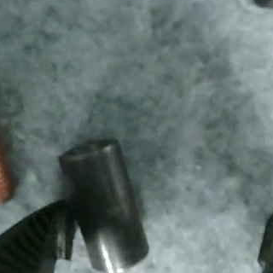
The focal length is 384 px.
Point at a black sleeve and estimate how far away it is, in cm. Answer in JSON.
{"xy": [103, 206], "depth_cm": 10.8}
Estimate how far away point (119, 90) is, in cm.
11.4
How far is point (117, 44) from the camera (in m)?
0.11
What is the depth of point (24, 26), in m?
0.11
